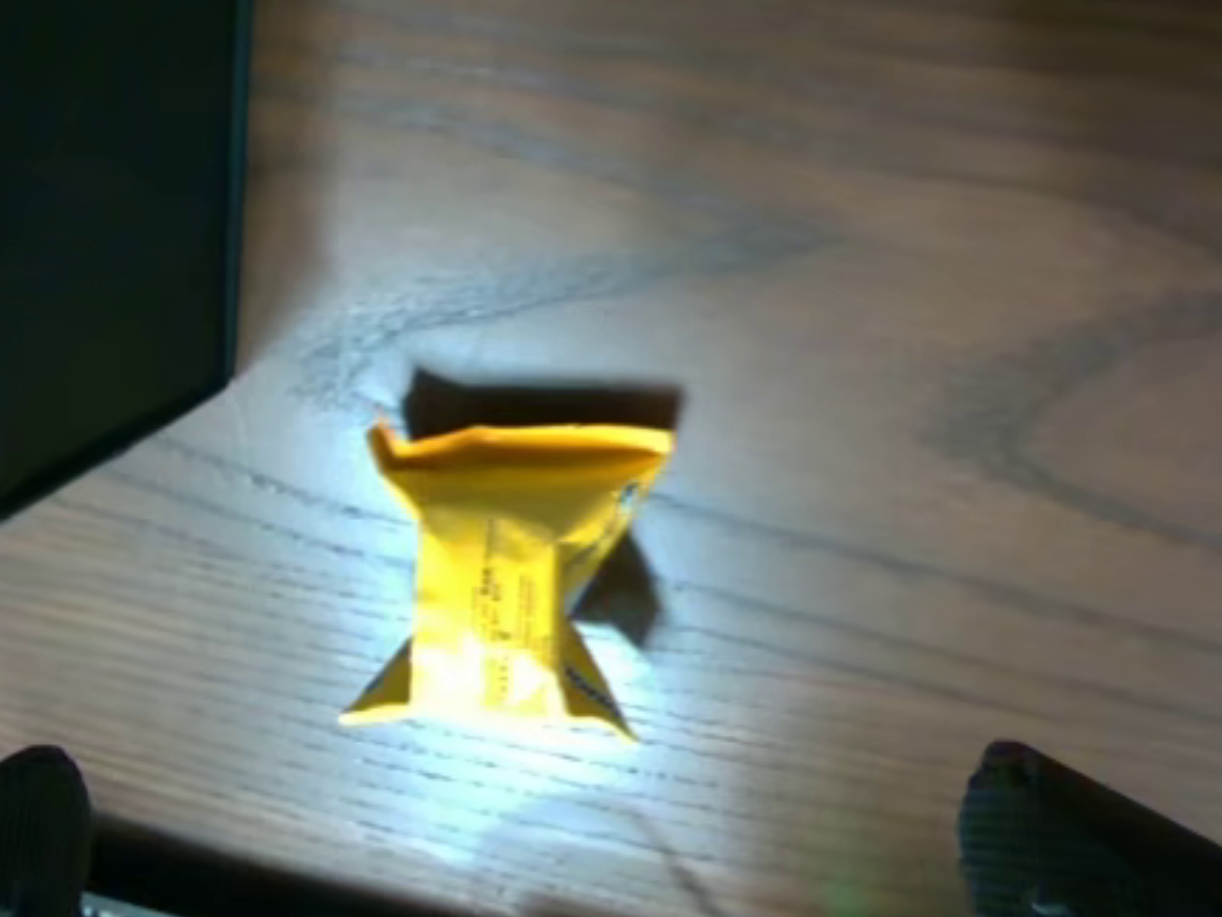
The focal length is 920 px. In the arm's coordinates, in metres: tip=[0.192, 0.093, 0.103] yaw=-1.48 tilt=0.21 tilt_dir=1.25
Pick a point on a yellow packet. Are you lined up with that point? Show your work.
Yellow packet: pixel (523, 498)
Where the gripper would land: (604, 493)
Gap right in the picture ~ -0.015 m
Gap up in the picture ~ -0.001 m
Picture right, in the arm's axes = (cos(yaw), sin(yaw)) = (cos(-1.48), sin(-1.48)) = (0.091, -0.996)
Picture up, in the arm's axes = (-sin(yaw), cos(yaw)) = (0.996, 0.091)
Move = gap right * picture right + gap up * picture up = -0.015 * (0.091, -0.996) + (-0.001) * (0.996, 0.091) = (-0.002, 0.015) m
Goal = tip + move = (0.192, 0.093) + (-0.002, 0.015) = (0.190, 0.108) m
Length of the move = sqrt((-0.002)**2 + 0.015**2) = 0.015 m
Lined up (within 0.02 m)? 0.015 < 0.02, so yes
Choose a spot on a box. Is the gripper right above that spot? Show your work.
Box: pixel (88, 66)
Where the gripper would land: (604, 493)
Gap right in the picture ~ -0.079 m
Gap up in the picture ~ 0.078 m
Picture right, in the arm's axes = (cos(yaw), sin(yaw)) = (cos(-1.48), sin(-1.48)) = (0.091, -0.996)
Picture up, in the arm's axes = (-sin(yaw), cos(yaw)) = (0.996, 0.091)
Move = gap right * picture right + gap up * picture up = -0.079 * (0.091, -0.996) + 0.078 * (0.996, 0.091) = (0.070, 0.086) m
Goal = tip + move = (0.192, 0.093) + (0.070, 0.086) = (0.262, 0.179) m
Length of the move = sqrt(0.070**2 + 0.086**2) = 0.111 m
Lined up (within 0.02 m)? 0.111 >= 0.02, so no
